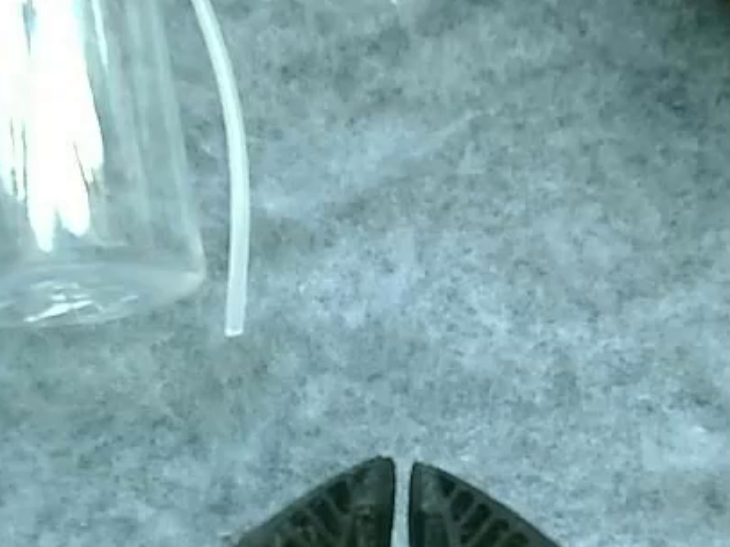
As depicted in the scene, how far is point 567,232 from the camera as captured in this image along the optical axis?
142 millimetres

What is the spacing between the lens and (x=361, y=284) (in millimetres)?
145

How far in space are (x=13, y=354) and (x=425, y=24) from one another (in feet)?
0.311

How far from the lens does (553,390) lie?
0.136 m

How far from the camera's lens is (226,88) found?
0.156 metres

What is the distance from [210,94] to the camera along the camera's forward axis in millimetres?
157

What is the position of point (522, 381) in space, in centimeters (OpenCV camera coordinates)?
(2.7, 1.9, 13.7)

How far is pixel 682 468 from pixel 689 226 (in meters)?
0.043

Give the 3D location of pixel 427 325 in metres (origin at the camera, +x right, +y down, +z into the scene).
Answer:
(0.011, 0.009, 0.142)

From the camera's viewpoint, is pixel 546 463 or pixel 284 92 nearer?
pixel 546 463

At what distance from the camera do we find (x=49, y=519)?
14.3cm

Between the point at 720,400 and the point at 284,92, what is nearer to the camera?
the point at 720,400

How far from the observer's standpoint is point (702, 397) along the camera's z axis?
0.133m

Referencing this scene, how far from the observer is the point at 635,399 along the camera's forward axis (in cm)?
13.4

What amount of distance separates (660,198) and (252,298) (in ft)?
0.247

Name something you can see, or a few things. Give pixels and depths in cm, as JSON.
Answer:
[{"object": "grey desk", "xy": [673, 298], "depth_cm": 13.7}]
